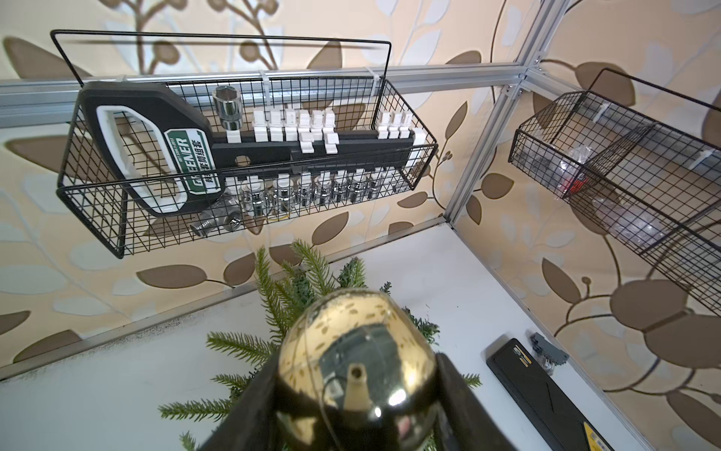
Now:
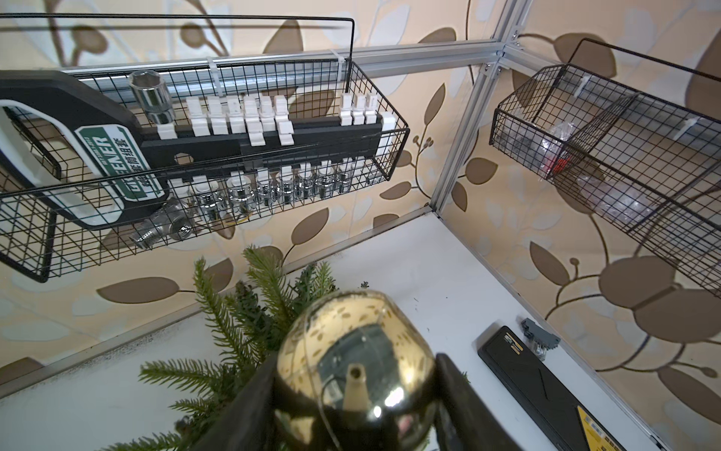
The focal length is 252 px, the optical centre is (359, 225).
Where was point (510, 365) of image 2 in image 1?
[518, 376]
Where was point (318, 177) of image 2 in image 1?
[351, 184]
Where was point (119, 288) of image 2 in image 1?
[156, 272]
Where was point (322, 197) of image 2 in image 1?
[353, 202]
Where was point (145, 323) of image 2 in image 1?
[173, 307]
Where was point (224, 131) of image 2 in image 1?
[280, 138]
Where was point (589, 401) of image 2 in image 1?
[595, 418]
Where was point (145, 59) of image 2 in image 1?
[208, 70]
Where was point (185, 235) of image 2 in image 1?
[235, 226]
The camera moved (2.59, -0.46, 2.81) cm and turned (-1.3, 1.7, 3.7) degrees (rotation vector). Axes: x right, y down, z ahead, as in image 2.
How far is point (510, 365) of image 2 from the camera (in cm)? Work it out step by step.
In image 1: (518, 376)
Lens distortion: small, but non-square pixels can throw off triangulation
Estimated depth ≈ 49.4 cm
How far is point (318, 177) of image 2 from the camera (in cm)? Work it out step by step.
In image 1: (351, 184)
Lens distortion: small
Without the rotation = (351, 184) rotated by (1.3, -1.7, -3.7) degrees = (341, 179)
Shift in x = 341 - 318 = 23 px
Pixels from centre = 341 - 359 = -18 px
Depth = (focal length * move right - pixels from centre * move ahead) / shift = (252 * 2.59 - (-18) * 2.81) / 23 = (652.68 - (-50.58)) / 23 = 703.26 / 23 = 30.6 cm
